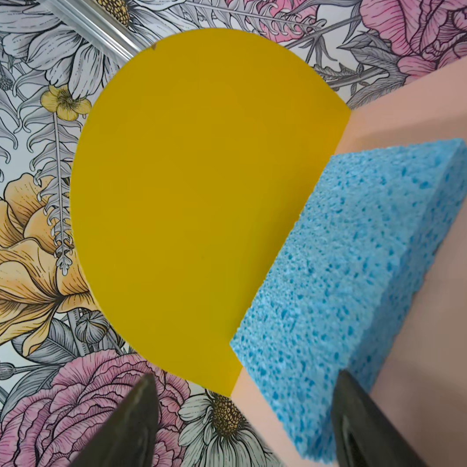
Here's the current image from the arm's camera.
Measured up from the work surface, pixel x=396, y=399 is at 0 in.
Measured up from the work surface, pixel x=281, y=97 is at 2 in.
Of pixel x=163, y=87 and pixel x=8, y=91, pixel x=8, y=91 is higher.
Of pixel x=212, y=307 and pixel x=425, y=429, pixel x=425, y=429 is lower.
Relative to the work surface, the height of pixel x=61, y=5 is 13 in.
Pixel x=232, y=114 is 3 in above the work surface.
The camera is 4 in above the work surface.
